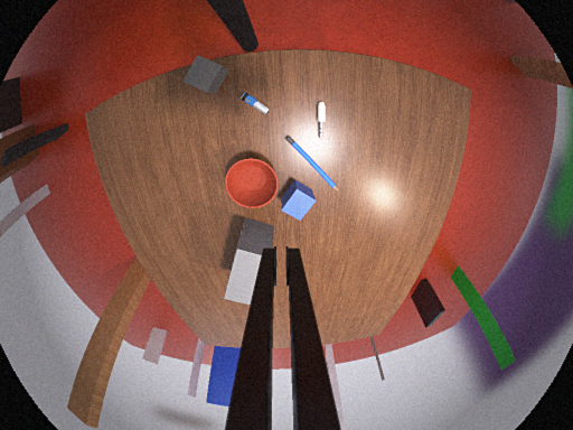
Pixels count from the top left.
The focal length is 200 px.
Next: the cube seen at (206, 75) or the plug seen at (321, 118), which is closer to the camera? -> the cube
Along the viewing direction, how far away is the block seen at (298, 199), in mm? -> around 332 millimetres
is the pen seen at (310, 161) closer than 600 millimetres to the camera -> yes
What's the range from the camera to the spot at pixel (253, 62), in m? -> around 0.245 metres
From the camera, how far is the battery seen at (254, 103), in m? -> around 0.272 metres
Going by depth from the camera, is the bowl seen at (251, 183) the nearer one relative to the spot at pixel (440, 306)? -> yes
